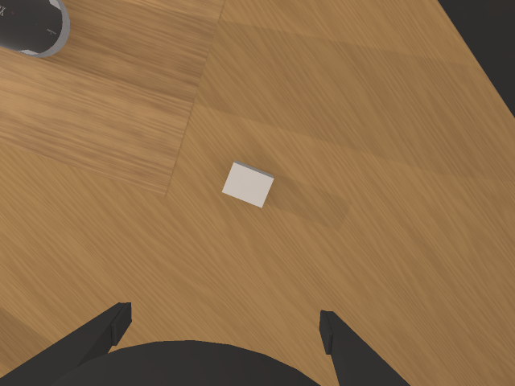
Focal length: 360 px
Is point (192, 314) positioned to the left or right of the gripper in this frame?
Left
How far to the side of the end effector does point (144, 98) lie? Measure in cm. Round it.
11 cm to the left
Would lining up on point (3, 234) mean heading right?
No
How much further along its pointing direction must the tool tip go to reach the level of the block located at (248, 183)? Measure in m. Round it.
About 0.24 m
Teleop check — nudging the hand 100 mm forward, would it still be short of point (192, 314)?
Yes
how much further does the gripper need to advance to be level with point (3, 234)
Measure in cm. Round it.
About 26 cm
